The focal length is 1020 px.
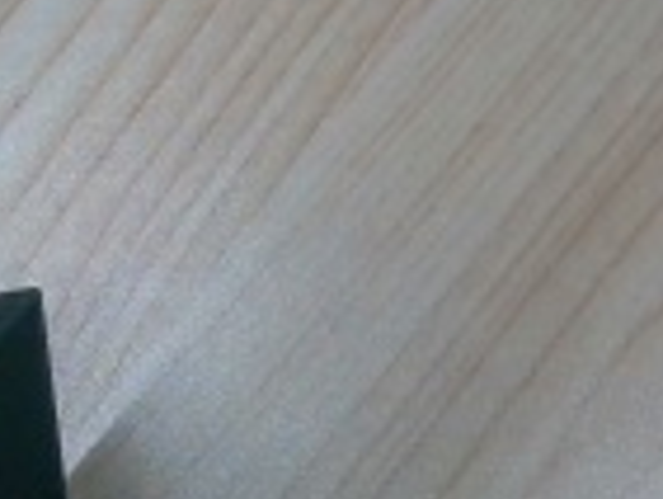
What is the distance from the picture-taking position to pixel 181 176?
12.1cm

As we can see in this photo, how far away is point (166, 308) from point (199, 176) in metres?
0.017

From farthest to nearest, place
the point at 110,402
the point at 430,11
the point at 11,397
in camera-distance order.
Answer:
the point at 430,11 → the point at 110,402 → the point at 11,397

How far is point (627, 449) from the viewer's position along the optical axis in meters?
0.101

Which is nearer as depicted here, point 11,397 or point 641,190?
point 11,397

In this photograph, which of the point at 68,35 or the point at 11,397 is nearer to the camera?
the point at 11,397

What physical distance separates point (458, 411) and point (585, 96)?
4.4cm

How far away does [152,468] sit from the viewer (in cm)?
10.3

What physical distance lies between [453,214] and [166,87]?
3.9cm

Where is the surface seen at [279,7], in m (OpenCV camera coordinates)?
(-0.006, -0.030, 0.133)

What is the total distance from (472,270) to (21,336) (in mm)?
50

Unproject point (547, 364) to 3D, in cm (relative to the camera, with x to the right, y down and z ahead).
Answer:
(2.3, 1.2, 10.6)

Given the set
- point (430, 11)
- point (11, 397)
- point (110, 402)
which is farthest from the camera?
point (430, 11)

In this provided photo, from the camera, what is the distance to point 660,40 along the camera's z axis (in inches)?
5.03

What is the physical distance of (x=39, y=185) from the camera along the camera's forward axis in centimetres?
12.1

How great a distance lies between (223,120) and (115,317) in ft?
0.092

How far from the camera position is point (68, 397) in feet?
0.351

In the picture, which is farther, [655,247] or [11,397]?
[655,247]

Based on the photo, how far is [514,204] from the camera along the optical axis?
0.382 feet

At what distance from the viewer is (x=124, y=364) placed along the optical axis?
109 millimetres

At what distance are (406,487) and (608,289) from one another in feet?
0.104

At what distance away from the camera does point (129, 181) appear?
4.75 inches

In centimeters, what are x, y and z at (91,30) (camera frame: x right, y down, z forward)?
(-3.0, -2.7, 13.3)
